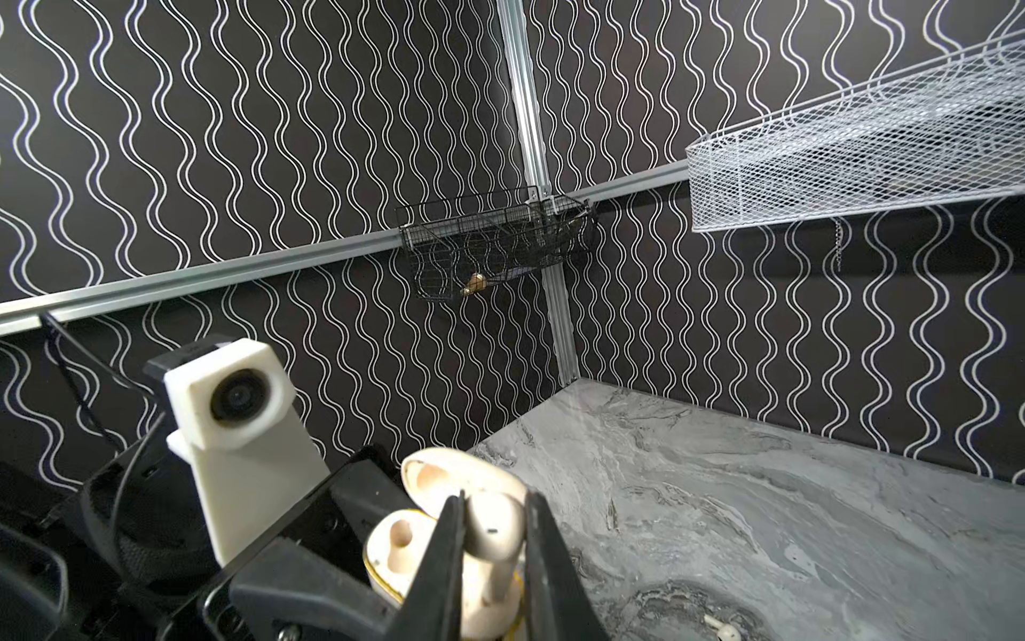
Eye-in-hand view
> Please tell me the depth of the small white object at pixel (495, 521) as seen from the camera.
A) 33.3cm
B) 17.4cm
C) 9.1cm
C)
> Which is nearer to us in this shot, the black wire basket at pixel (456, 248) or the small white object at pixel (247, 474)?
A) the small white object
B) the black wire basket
A)
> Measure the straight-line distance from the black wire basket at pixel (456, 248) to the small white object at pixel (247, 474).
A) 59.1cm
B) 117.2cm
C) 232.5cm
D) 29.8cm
A)
